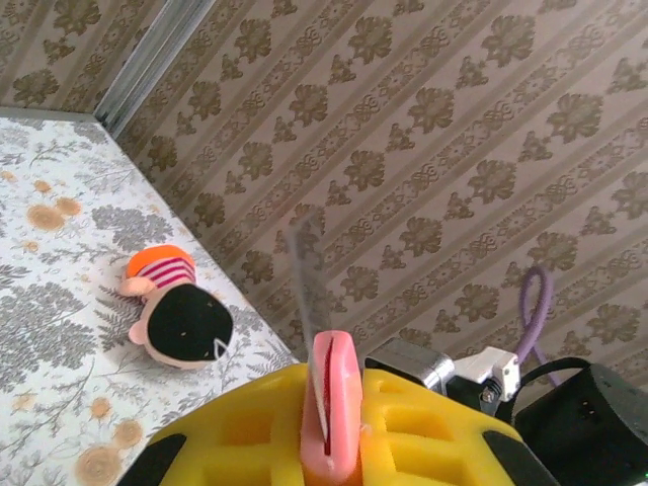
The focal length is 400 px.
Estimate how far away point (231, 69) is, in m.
0.670
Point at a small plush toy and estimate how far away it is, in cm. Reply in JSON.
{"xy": [183, 328], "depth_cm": 43.8}
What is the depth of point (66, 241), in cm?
49.2
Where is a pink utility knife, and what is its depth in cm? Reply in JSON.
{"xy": [329, 450], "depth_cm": 5.9}
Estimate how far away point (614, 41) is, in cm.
51.2
